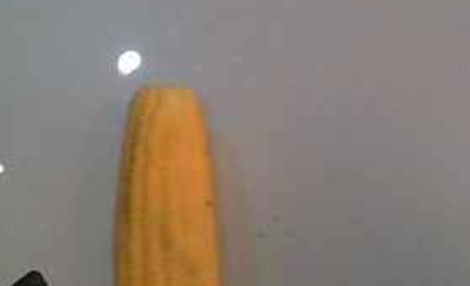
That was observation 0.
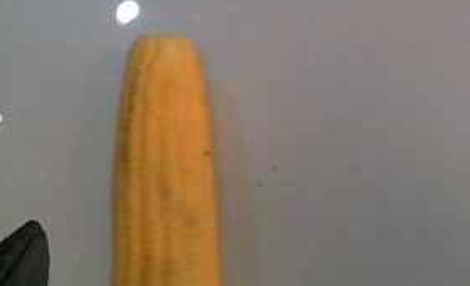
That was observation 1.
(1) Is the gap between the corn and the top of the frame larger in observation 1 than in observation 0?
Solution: no
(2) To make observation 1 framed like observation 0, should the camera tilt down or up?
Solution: up
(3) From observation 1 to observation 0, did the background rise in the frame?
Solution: no
